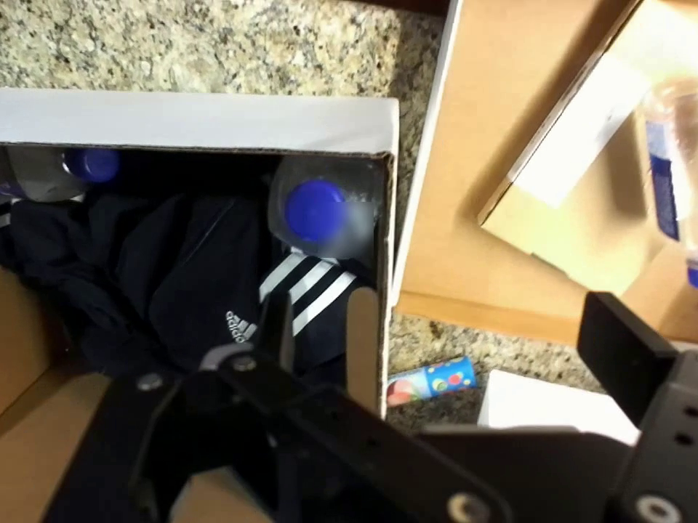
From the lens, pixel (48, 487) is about 459 mm away.
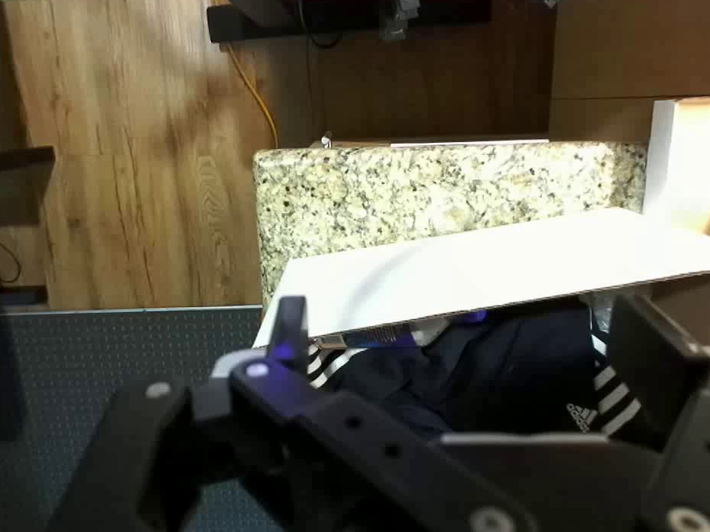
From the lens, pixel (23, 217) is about 1536 mm away.
